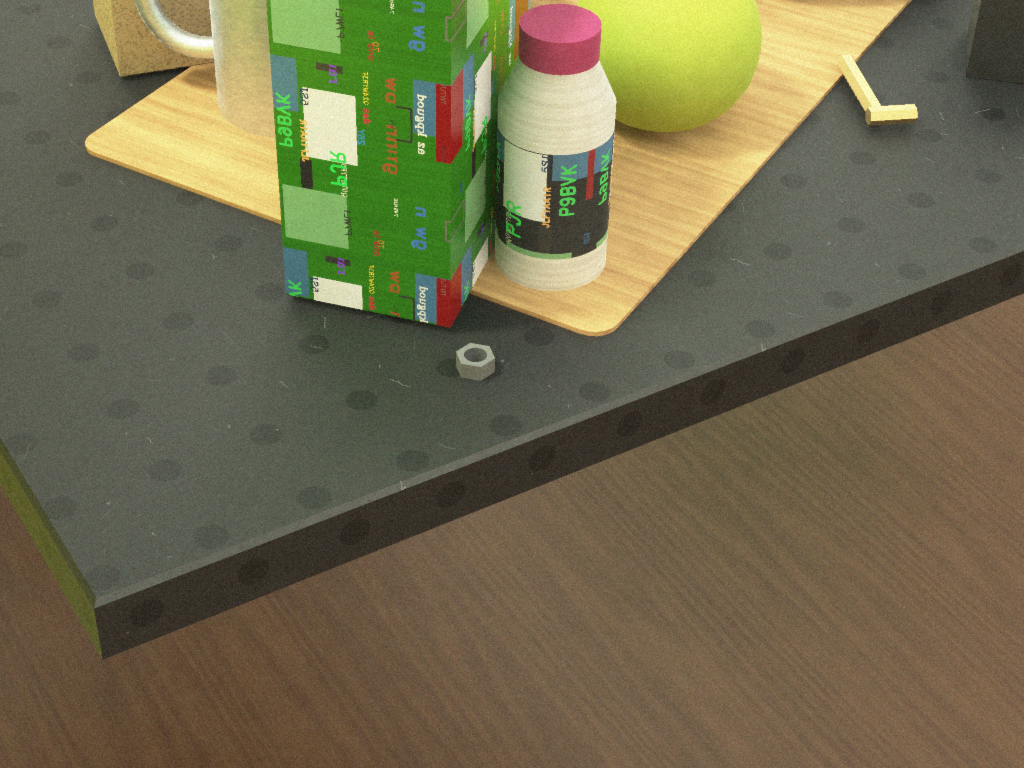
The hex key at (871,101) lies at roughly 823 millimeters from the camera.
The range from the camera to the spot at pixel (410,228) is 674 millimeters.
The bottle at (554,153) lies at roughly 679 millimeters from the camera.
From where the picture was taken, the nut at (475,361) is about 685 millimeters away.
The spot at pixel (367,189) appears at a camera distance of 669 millimeters.
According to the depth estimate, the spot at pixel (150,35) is 830 millimeters from the camera.
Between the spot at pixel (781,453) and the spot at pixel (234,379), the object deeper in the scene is the spot at pixel (781,453).
